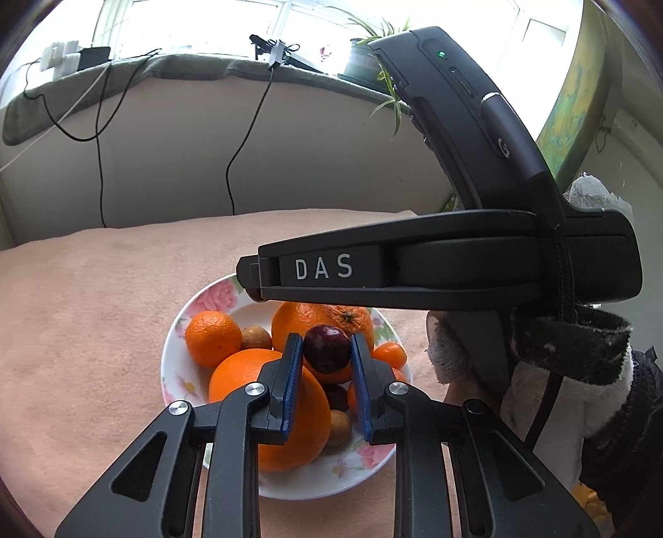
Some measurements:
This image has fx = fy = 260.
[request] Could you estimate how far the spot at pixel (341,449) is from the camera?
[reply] 5.5 inches
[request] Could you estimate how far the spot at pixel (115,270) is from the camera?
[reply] 7.5 inches
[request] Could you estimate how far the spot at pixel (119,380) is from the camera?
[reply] 5.2 inches
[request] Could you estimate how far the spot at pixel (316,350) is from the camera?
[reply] 4.3 inches
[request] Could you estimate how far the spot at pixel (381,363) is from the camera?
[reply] 3.7 inches
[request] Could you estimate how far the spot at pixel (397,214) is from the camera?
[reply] 17.6 inches
